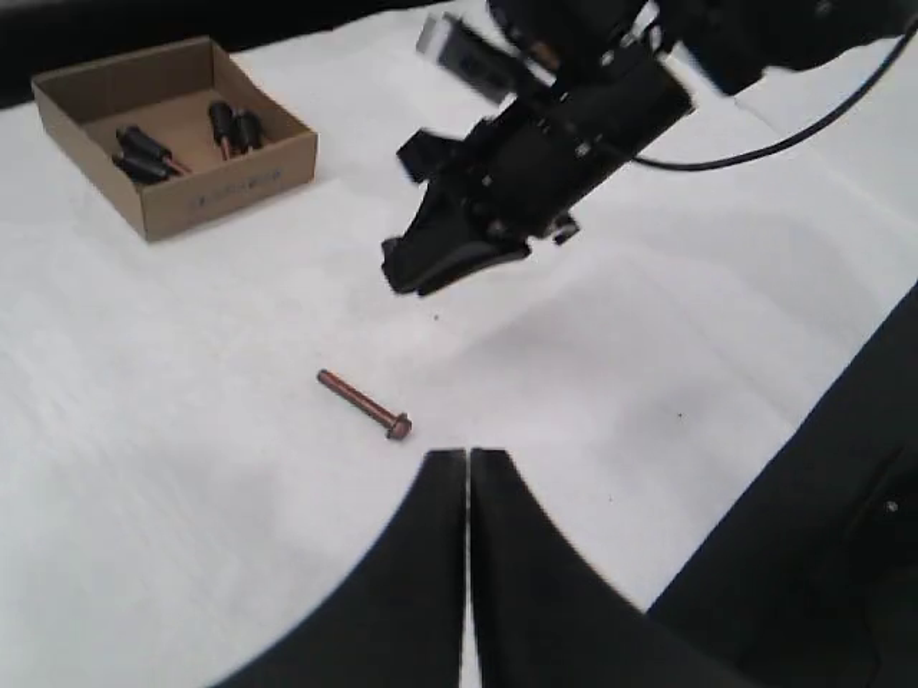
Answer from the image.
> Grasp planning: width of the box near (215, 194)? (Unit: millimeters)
155mm
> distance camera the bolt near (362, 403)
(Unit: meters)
0.472m
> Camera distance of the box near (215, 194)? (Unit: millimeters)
535mm
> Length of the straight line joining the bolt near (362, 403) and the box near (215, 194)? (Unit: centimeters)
20.1cm
